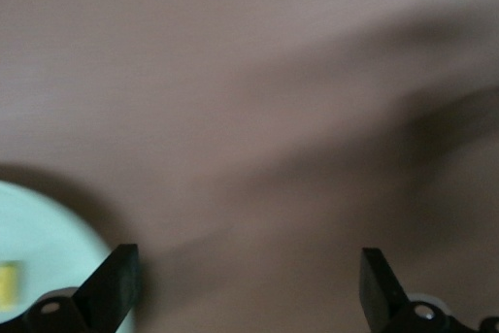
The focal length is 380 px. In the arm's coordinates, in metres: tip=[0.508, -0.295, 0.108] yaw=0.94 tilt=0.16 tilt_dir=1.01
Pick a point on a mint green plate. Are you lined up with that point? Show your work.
Mint green plate: at (11, 225)
Spot straight below the gripper: (235, 196)
Gap right in the image ≈ -0.151 m
Gap up in the image ≈ -0.010 m
Image right, in the arm's axes = (cos(yaw), sin(yaw)) = (cos(0.94), sin(0.94)) = (0.590, 0.808)
Image up, in the arm's axes = (-sin(yaw), cos(yaw)) = (-0.808, 0.590)
Move = gap right × image right + gap up × image up = -0.151 × (0.590, 0.808) + (-0.010) × (-0.808, 0.590) = (-0.081, -0.128) m
New position = tip + move = (0.508, -0.295) + (-0.081, -0.128) = (0.427, -0.423) m
Length of the move = √((-0.081)² + (-0.128)²) = 0.151 m
Lined up (within 0.02 m)? 0.151 ≥ 0.02, so no
